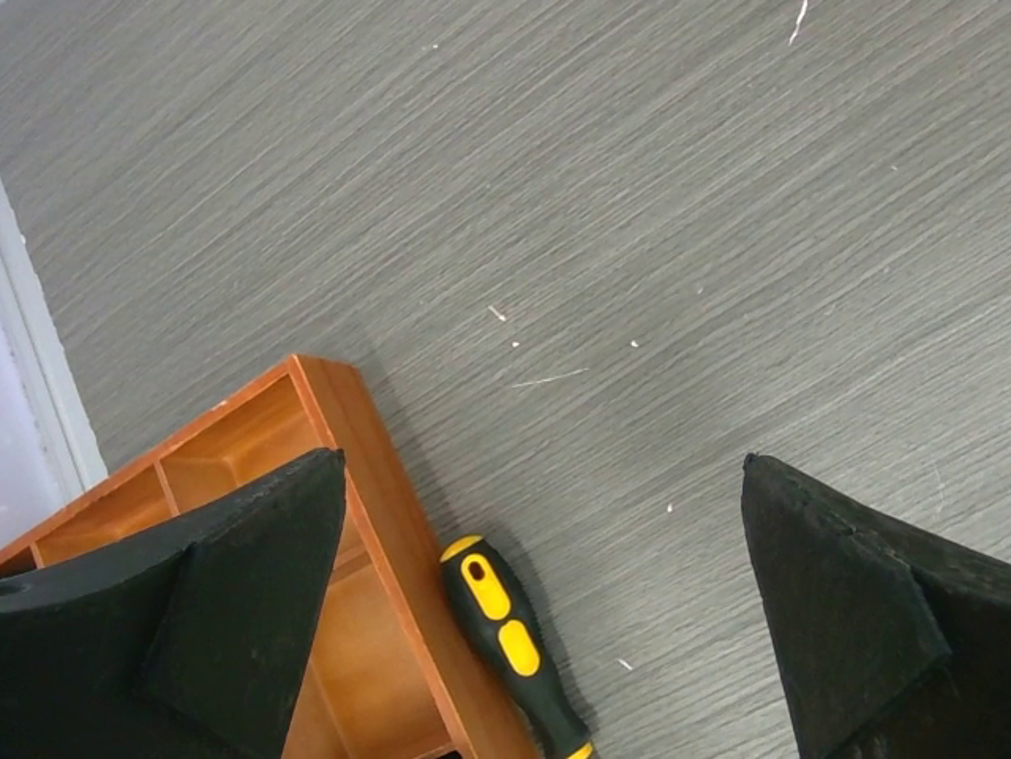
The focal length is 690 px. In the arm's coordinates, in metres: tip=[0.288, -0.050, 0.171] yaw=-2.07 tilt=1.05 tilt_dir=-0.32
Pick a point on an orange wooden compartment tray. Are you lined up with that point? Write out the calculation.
Orange wooden compartment tray: at (402, 699)
Where the gripper would land if lowered straight down: (651, 475)
Gap right in the image ~ -0.117 m
Gap up in the image ~ -0.103 m
Image right, in the arm's axes = (cos(yaw), sin(yaw)) = (cos(-2.07), sin(-2.07)) = (-0.479, -0.878)
Image up, in the arm's axes = (-sin(yaw), cos(yaw)) = (0.878, -0.479)
Move = gap right * image right + gap up * image up = -0.117 * (-0.479, -0.878) + (-0.103) * (0.878, -0.479) = (-0.034, 0.152) m
New position = tip + move = (0.288, -0.050) + (-0.034, 0.152) = (0.254, 0.102) m
Length of the move = sqrt((-0.034)**2 + 0.152**2) = 0.156 m
Lined up (within 0.02 m)? 0.156 >= 0.02, so no
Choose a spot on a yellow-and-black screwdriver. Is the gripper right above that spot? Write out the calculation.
Yellow-and-black screwdriver: at (490, 601)
Where the gripper would land if lowered straight down: (651, 475)
Gap right in the image ~ -0.064 m
Gap up in the image ~ -0.052 m
Image right, in the arm's axes = (cos(yaw), sin(yaw)) = (cos(-2.07), sin(-2.07)) = (-0.479, -0.878)
Image up, in the arm's axes = (-sin(yaw), cos(yaw)) = (0.878, -0.479)
Move = gap right * image right + gap up * image up = -0.064 * (-0.479, -0.878) + (-0.052) * (0.878, -0.479) = (-0.015, 0.081) m
New position = tip + move = (0.288, -0.050) + (-0.015, 0.081) = (0.273, 0.031) m
Length of the move = sqrt((-0.015)**2 + 0.081**2) = 0.082 m
Lined up (within 0.02 m)? 0.082 >= 0.02, so no
